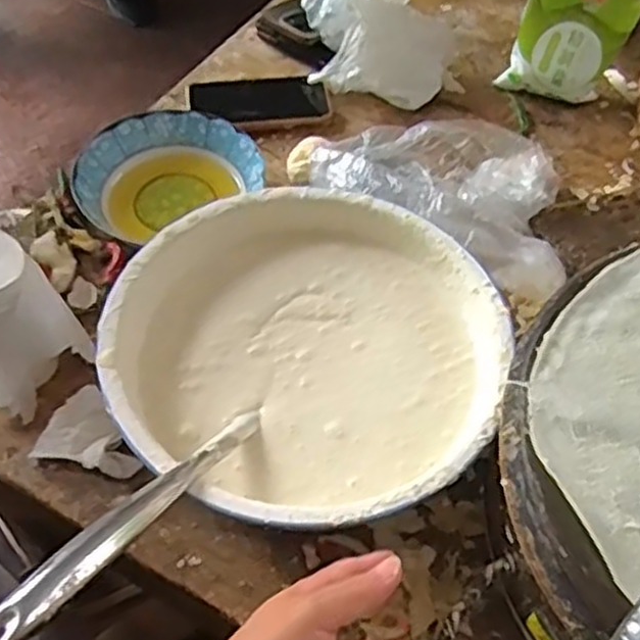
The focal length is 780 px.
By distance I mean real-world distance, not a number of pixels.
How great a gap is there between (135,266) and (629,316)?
35.6cm

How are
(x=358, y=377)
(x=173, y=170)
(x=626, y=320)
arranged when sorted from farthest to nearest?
(x=173, y=170) > (x=358, y=377) > (x=626, y=320)

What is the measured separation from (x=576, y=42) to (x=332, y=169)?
33.1 cm

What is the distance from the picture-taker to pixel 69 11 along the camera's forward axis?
1.689 meters

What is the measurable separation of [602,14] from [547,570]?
0.622 meters

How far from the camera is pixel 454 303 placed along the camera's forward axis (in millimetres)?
621

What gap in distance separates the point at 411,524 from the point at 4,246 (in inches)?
14.04

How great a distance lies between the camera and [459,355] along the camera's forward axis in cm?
59.7

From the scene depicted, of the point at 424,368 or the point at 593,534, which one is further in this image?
the point at 424,368

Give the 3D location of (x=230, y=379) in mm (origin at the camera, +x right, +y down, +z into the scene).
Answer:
(-66, 44, 585)

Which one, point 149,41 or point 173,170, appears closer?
point 173,170

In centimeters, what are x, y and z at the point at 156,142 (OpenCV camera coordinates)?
(-15.7, -17.2, 77.3)

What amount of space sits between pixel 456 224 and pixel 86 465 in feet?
1.194

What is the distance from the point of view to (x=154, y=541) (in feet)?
1.864

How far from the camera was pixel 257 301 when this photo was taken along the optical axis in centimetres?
61.9

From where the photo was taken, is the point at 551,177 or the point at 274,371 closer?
the point at 274,371

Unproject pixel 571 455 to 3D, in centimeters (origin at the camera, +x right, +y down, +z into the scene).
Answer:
(15.0, 8.1, 45.7)

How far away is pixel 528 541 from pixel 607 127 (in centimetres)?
57.3

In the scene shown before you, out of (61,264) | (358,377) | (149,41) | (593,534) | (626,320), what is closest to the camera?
(593,534)

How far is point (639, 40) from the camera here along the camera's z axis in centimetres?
95.4

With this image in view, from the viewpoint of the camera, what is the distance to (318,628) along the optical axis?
1.213ft

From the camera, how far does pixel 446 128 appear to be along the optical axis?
0.765m

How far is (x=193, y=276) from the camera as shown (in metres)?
0.625
